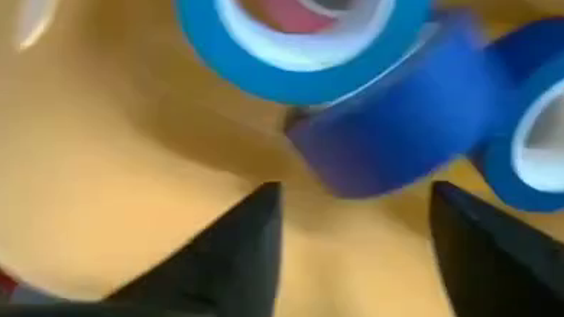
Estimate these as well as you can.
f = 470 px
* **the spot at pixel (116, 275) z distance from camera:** 0.125 m
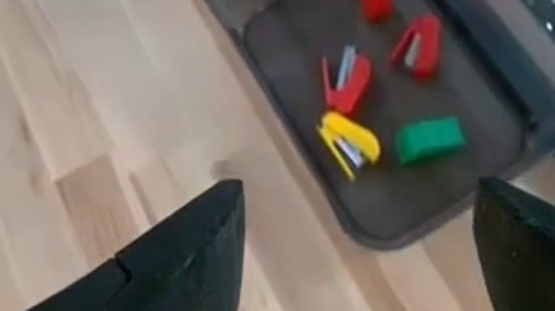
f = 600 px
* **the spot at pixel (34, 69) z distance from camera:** 0.412 m
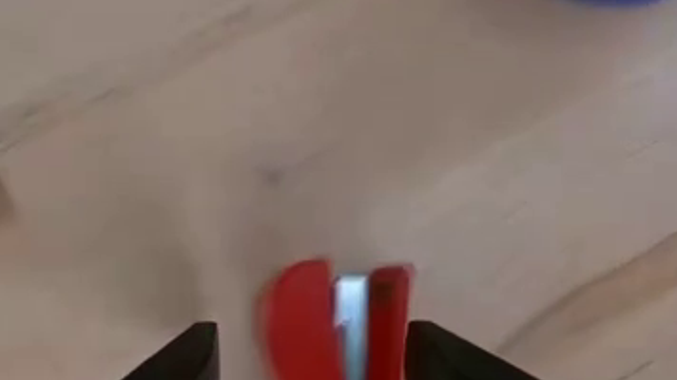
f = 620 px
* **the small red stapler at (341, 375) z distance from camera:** 0.110 m
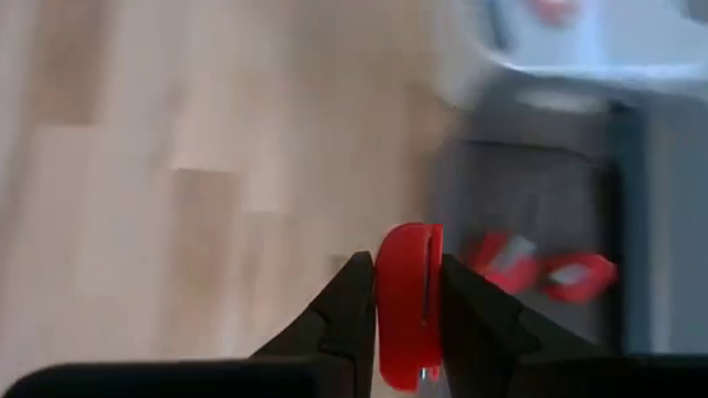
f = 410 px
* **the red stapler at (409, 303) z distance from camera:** 0.092 m
